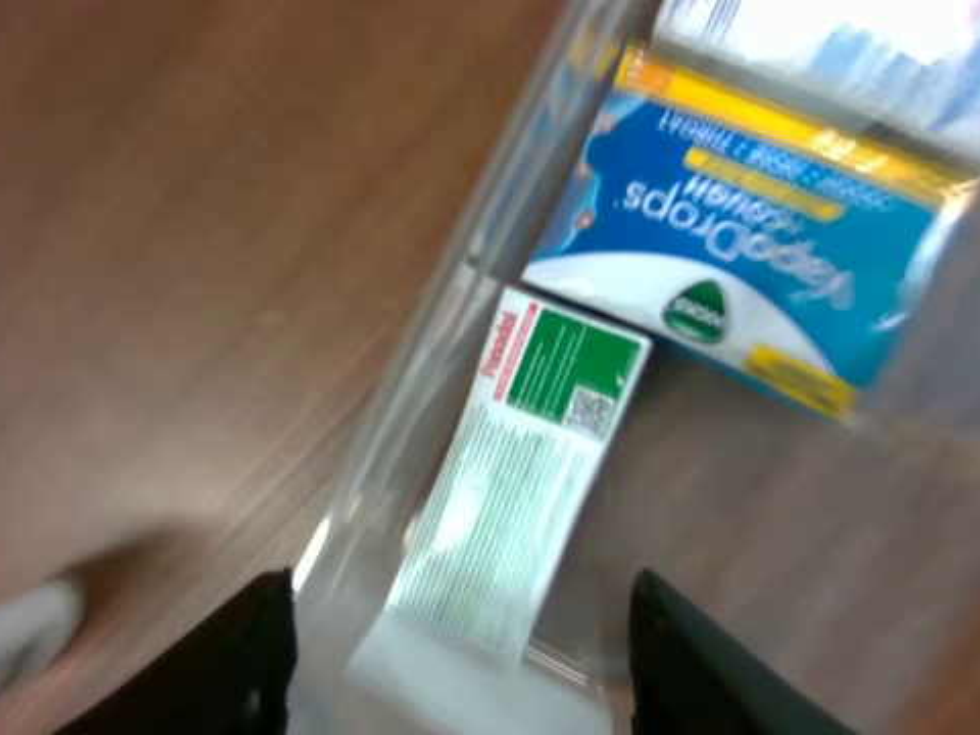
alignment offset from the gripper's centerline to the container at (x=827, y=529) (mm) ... 129 to the right, 83 down
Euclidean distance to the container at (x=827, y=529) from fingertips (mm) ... 192
